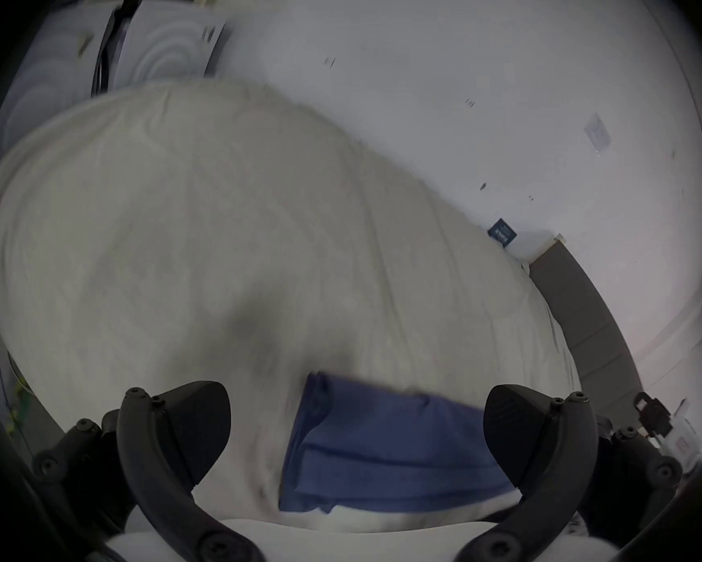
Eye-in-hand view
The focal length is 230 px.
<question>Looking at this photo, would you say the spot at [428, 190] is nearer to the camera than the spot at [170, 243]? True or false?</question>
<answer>False.</answer>
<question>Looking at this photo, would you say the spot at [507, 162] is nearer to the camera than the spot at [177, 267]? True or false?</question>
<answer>False.</answer>
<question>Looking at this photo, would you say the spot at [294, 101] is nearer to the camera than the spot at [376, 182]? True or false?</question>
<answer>False.</answer>
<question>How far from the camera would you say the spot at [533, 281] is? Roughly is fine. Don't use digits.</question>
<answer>One hundred four centimetres.</answer>
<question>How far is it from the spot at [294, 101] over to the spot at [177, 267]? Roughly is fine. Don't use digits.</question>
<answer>Ninety-seven centimetres.</answer>
